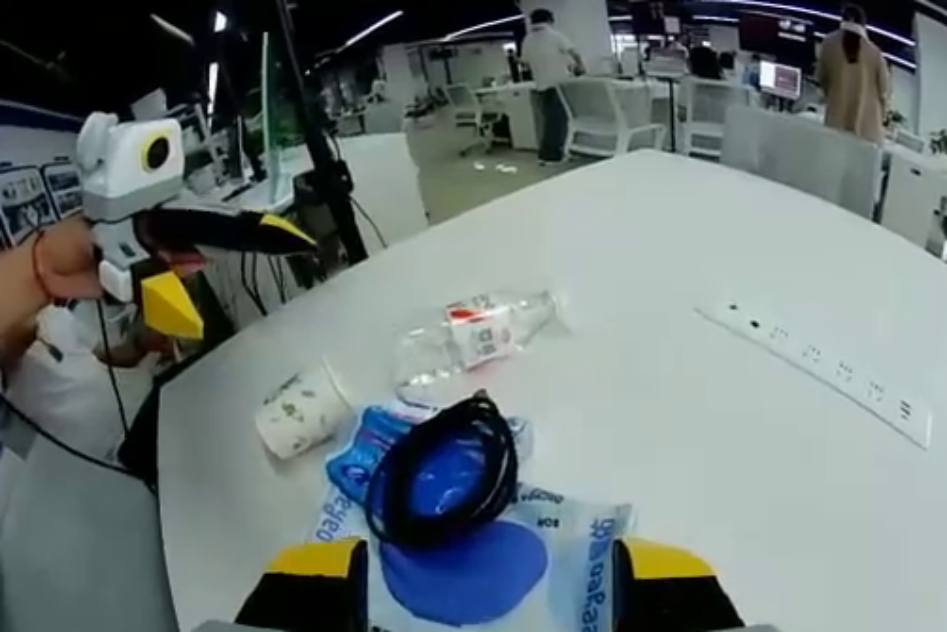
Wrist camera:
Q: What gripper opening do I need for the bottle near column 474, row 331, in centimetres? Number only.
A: 5.9
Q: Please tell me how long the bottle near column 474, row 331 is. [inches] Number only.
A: 6.0
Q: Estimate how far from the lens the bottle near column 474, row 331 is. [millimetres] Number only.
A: 333
